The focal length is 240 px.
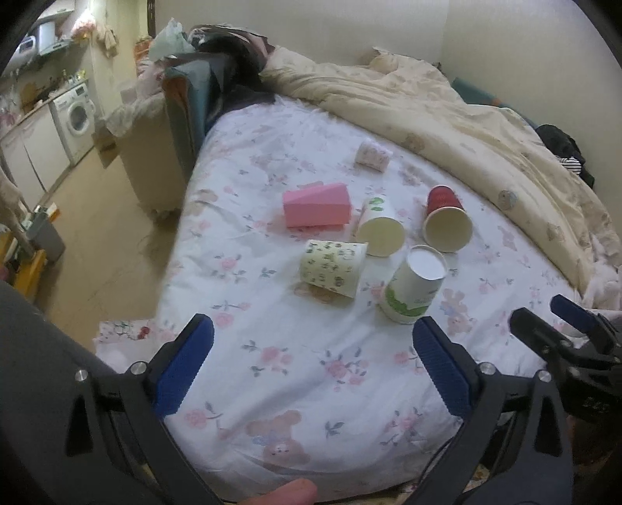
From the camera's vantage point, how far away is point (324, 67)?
1.078m

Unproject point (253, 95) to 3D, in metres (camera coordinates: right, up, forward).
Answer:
(-0.239, 0.627, 0.809)

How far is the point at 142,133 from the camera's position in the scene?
1.886 ft

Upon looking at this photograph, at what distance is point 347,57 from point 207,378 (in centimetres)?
178.3

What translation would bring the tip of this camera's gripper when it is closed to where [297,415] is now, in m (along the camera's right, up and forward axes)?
(-0.014, -0.122, 0.056)

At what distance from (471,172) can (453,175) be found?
2.30 inches

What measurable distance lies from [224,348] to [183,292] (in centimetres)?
8.8

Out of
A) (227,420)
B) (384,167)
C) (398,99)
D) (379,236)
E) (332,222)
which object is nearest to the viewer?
(227,420)

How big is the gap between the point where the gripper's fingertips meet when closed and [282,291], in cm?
16.0

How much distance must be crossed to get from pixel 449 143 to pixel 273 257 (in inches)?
20.55

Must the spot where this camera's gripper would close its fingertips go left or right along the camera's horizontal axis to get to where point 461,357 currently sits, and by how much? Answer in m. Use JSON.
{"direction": "right", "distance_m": 0.055}

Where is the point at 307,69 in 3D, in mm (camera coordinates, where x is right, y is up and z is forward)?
(-23, 879, 928)

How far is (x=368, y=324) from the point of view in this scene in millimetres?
271

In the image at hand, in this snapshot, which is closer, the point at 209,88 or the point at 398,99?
the point at 209,88

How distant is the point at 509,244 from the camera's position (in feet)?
1.230

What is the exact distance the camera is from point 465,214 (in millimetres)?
311

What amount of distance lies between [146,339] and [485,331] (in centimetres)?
71.5

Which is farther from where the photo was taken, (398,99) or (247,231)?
(398,99)

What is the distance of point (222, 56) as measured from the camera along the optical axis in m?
0.542

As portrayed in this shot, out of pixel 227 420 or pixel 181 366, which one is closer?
pixel 181 366

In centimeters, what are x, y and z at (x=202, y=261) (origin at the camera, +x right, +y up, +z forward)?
(-14.2, -1.5, 28.8)

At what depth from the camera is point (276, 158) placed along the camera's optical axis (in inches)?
19.07

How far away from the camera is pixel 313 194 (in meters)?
0.335

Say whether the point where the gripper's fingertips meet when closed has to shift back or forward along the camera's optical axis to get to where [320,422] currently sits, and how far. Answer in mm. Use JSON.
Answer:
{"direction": "forward", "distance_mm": 52}

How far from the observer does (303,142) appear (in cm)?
54.0

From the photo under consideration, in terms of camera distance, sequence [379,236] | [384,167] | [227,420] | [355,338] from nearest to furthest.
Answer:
[227,420] → [355,338] → [379,236] → [384,167]

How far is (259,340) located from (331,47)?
5.633 feet
